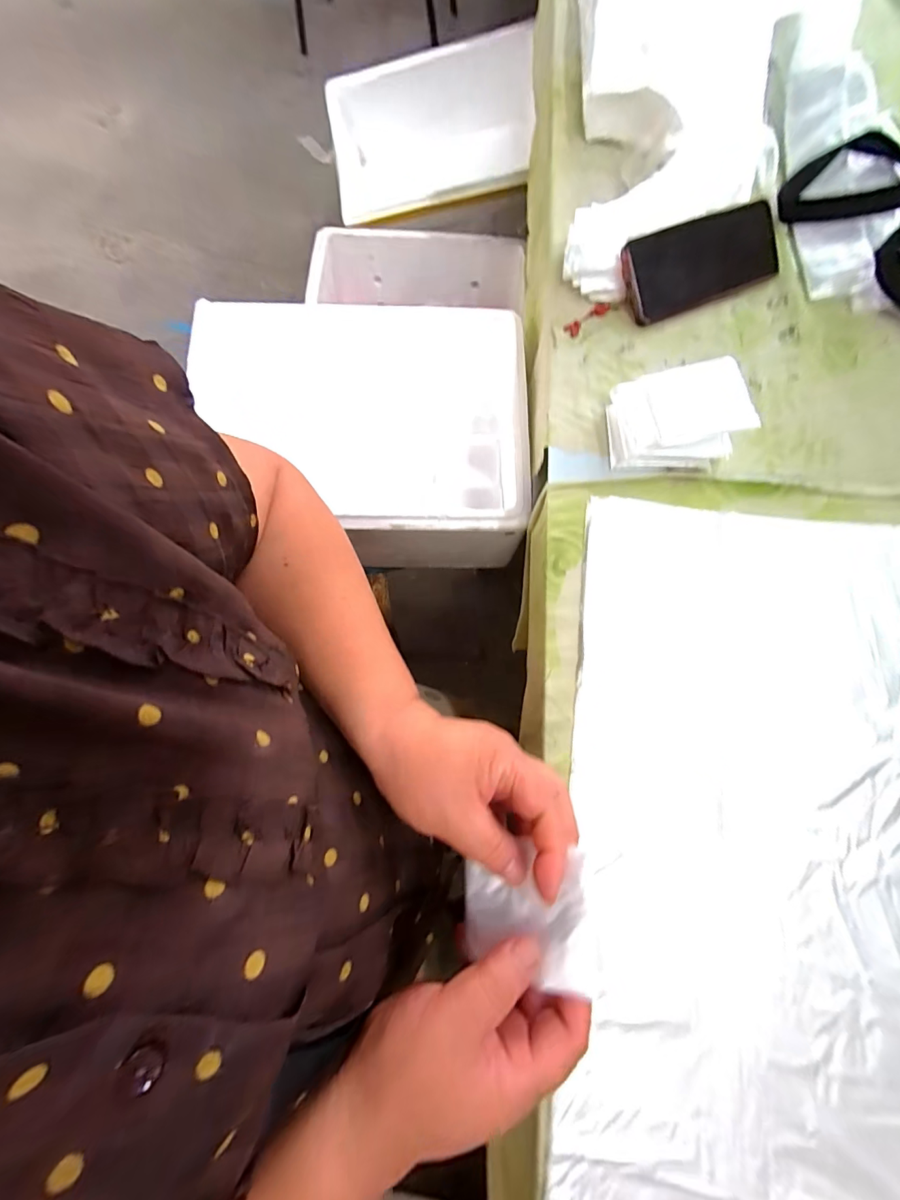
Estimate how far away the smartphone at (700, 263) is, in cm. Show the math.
Opposite edges: (624, 285), (775, 238)
Physical size parallel to the image plane ≈ 15.9 cm
Size in pixels = sqrt((775 - 624)^2 + (285 - 238)^2) = 158 px
Focal length ≈ 430 px
Distance = focal length * physical size / size in pixels = 430 * 15.9 / 158 = 43.3 cm
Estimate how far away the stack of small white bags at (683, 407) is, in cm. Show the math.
Opposite edges: (607, 439), (755, 407)
Physical size parallel to the image plane ≈ 13.3 cm
Size in pixels = sqrt((755 - 607)^2 + (439 - 407)^2) = 151 px
Distance = focal length * physical size / size in pixels = 430 * 13.3 / 151 = 37.9 cm
